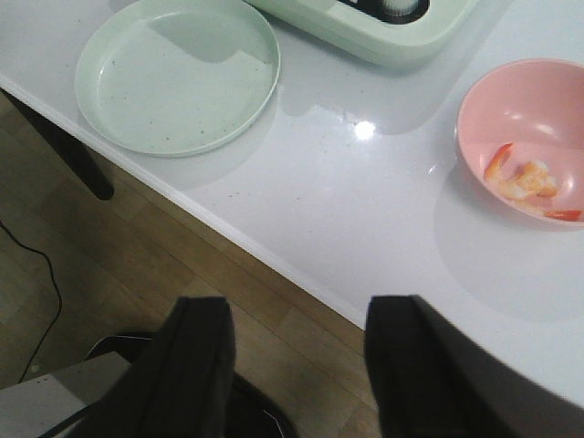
From where the picture was taken, point (474, 188) is about 0.318 metres away.
Between point (226, 250) and point (203, 349), the nearer to the camera turns out to be point (203, 349).
Of point (411, 224) and point (34, 253), the camera is closer to point (411, 224).
Point (484, 26) is at a depth of 0.428 metres.
Along the camera's viewing axis, point (526, 39) is 0.420 metres out.
The segment joining point (474, 188) and point (411, 224) has a length of 0.056 metres.
